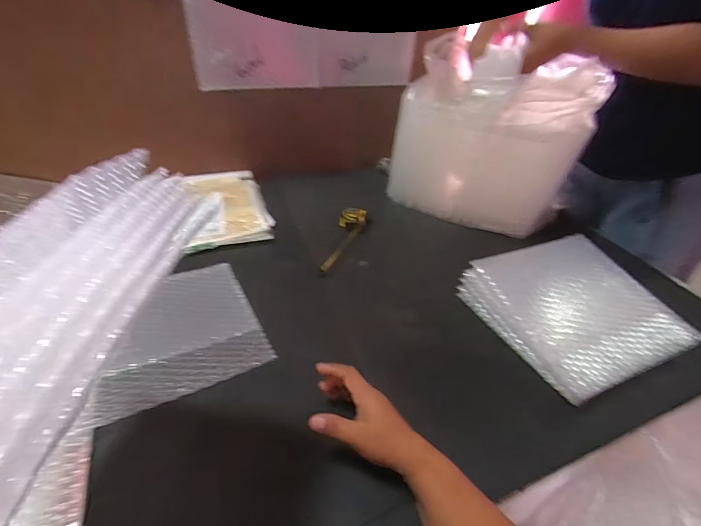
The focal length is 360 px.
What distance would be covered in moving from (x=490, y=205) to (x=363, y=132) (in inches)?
15.09

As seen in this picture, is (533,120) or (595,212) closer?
(533,120)

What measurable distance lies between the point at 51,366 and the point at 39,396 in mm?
12

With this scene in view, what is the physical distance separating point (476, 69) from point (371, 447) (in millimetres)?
647

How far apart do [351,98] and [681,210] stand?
0.689 meters

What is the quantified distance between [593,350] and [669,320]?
0.142 m

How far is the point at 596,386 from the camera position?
0.443 metres

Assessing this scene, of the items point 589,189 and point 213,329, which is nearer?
point 213,329

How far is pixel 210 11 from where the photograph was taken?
2.206 feet

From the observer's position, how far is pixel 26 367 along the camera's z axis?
0.451 ft

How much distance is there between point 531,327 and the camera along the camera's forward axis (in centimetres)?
50.0

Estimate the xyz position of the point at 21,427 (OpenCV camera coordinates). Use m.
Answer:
(-0.117, 0.059, 0.128)

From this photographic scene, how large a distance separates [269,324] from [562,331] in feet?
1.371

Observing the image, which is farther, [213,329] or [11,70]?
[11,70]

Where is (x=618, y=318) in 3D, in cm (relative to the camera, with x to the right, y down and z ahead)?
(38.7, 8.1, 51.9)

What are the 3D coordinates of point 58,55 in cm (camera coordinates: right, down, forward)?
(-51.5, -36.7, 63.4)

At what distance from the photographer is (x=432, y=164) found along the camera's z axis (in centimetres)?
76.8

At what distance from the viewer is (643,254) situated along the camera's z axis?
68.4 cm

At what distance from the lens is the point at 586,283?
54.1 centimetres

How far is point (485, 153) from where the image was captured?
2.318 feet

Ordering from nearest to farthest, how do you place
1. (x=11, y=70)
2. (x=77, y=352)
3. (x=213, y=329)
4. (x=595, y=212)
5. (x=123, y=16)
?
(x=77, y=352), (x=213, y=329), (x=11, y=70), (x=123, y=16), (x=595, y=212)

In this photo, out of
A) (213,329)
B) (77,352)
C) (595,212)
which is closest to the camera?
(77,352)

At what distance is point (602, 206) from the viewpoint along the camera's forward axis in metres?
0.758
